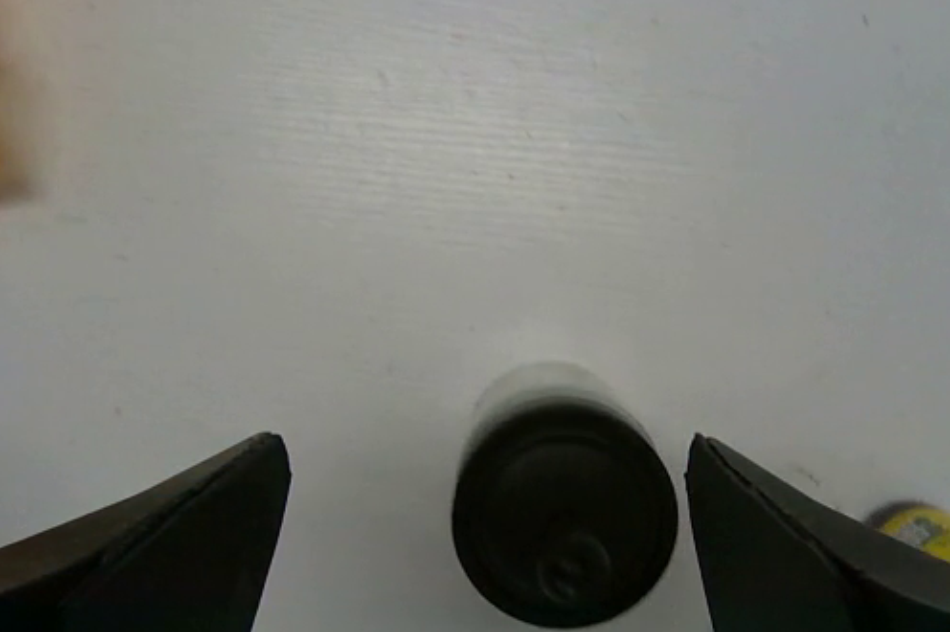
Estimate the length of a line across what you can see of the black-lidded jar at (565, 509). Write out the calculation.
Physical size ≈ 6.2 cm
Endpoints: (565, 395), (565, 627)
Size in pixels = 627 − 395 = 232 px
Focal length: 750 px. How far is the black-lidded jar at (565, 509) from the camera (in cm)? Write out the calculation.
Depth = focal length × physical size ÷ size in pixels = 750 × 6.2 ÷ 232 = 20.0 cm
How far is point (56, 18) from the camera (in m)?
0.289
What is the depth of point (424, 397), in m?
0.306
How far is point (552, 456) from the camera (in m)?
0.196
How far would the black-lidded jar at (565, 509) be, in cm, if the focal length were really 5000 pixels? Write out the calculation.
Depth = focal length × physical size ÷ size in pixels = 5000 × 6.2 ÷ 232 = 133.6 cm
